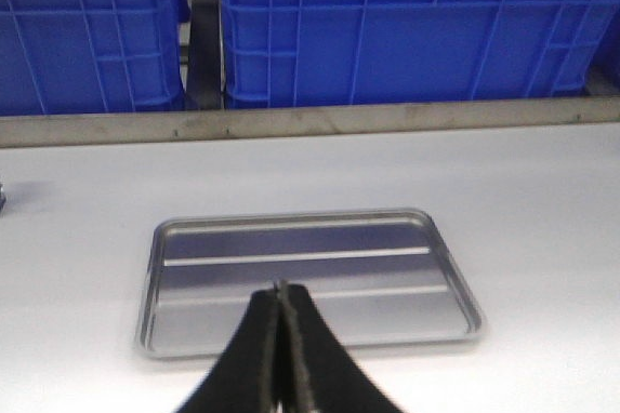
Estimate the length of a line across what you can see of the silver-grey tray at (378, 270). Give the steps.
Actual size ≈ 23.6 cm
Opposite edges: (145, 290), (457, 271)
Size in pixels = √((457 - 145)² + (290 - 271)²) = 313 px
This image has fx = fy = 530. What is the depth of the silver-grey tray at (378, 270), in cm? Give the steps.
Distance from the camera = focal length · actual size / size in pixels = 530 · 23.6 / 313 = 40.0 cm
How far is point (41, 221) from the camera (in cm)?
47.6
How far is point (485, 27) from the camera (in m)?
0.547
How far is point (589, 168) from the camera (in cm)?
54.5
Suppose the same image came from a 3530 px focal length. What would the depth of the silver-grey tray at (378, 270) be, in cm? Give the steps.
Distance from the camera = focal length · actual size / size in pixels = 3530 · 23.6 / 313 = 266.2 cm
